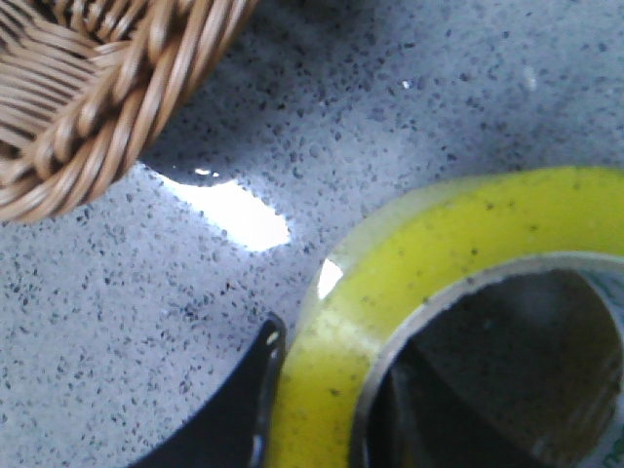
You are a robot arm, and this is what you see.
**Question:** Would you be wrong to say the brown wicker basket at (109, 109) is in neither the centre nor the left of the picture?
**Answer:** yes

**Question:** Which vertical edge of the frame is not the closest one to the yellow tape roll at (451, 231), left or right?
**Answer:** left

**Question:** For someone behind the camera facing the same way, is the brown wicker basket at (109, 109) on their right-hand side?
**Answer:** no

